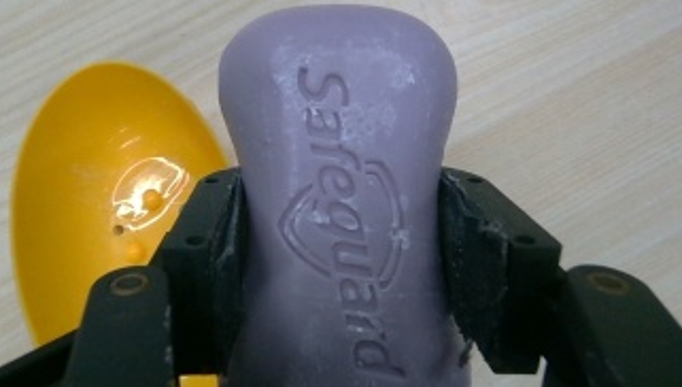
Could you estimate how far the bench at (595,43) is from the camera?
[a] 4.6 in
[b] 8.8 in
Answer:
b
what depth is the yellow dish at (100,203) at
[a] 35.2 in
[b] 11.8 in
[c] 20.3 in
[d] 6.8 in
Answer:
d
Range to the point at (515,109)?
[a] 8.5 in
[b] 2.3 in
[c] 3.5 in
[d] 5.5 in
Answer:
a
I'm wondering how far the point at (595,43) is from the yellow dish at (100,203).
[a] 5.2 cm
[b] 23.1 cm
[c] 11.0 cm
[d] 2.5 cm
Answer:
b
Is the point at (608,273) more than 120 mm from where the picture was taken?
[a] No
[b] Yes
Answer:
a
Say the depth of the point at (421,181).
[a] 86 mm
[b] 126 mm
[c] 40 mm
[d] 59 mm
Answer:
a
